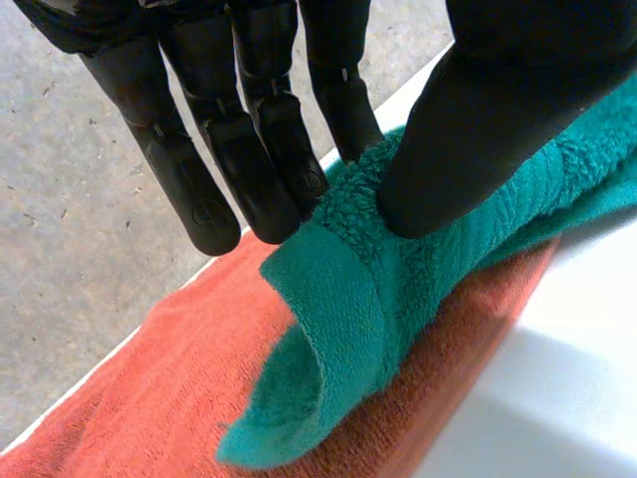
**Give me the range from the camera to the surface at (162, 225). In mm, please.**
The camera is 485 mm from the surface at (162, 225).

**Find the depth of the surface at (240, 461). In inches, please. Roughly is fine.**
The camera is 6 in from the surface at (240, 461).

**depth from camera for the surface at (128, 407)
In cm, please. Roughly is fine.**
It's roughly 24 cm from the lens.

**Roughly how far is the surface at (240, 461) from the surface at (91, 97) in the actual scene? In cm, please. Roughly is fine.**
Roughly 45 cm in a straight line.

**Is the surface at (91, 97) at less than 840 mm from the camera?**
yes

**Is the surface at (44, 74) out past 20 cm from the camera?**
yes

